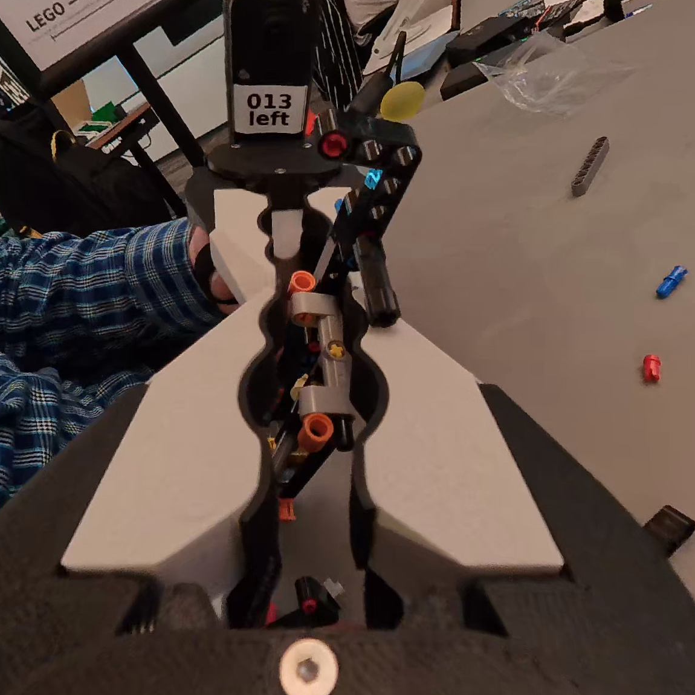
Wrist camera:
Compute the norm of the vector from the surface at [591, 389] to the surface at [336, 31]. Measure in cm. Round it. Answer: 209
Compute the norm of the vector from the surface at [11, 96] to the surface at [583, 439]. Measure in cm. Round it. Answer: 238
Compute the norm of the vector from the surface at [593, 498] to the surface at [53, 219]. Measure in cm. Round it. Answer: 167
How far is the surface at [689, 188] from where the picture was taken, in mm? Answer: 269
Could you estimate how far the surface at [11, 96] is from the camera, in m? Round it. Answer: 1.81
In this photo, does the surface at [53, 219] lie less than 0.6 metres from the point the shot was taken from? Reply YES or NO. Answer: NO
